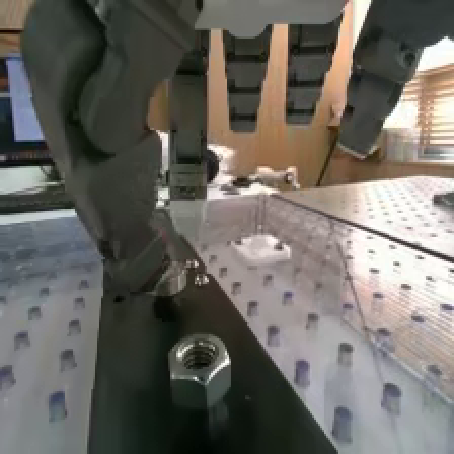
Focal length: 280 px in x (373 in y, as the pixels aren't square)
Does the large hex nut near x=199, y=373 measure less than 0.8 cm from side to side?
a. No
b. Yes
a
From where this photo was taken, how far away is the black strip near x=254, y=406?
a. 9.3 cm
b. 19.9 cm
a
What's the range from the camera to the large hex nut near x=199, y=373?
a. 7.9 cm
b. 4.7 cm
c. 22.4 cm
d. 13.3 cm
a
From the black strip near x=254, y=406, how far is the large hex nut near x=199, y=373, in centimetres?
2.5 cm
